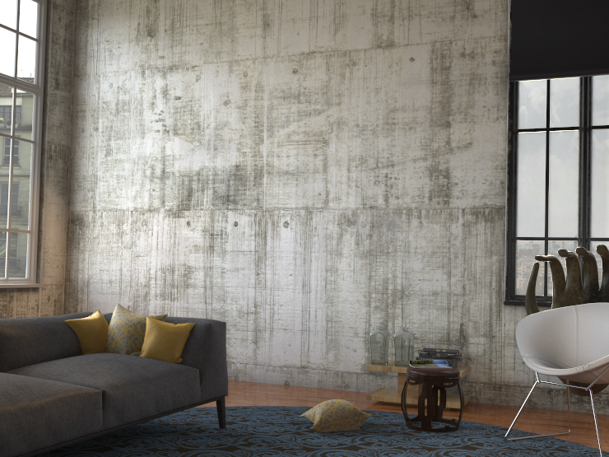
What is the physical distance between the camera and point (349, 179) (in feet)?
24.7

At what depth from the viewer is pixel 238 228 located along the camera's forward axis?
26.2 ft

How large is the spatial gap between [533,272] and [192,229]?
381 centimetres

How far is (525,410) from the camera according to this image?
21.6 feet

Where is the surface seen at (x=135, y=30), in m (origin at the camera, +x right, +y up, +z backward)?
(-2.00, 2.33, -8.66)

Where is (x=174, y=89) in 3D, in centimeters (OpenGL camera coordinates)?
(-149, 159, -840)

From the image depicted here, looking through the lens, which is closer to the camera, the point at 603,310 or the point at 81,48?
the point at 603,310

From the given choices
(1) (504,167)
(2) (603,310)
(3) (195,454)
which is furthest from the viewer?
(1) (504,167)

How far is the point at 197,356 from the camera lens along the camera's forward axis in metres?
5.24

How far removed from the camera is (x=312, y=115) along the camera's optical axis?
7732mm

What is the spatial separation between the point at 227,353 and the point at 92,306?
6.14 feet

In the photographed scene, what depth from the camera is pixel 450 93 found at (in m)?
7.19

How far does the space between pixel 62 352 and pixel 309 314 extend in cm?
309

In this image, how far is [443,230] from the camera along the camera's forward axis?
713 cm

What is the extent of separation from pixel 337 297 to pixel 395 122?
1.88m

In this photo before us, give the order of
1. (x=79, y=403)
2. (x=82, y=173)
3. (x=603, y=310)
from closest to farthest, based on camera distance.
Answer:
1. (x=79, y=403)
2. (x=603, y=310)
3. (x=82, y=173)

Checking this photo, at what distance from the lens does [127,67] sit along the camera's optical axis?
8668mm

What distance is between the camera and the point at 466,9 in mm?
7180

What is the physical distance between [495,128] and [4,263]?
5.42 metres

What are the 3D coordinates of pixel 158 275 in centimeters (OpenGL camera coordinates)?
(-167, -54, -834)

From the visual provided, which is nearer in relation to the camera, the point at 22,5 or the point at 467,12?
the point at 467,12

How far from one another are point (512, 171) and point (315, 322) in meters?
2.49

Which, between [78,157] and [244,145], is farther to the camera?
[78,157]
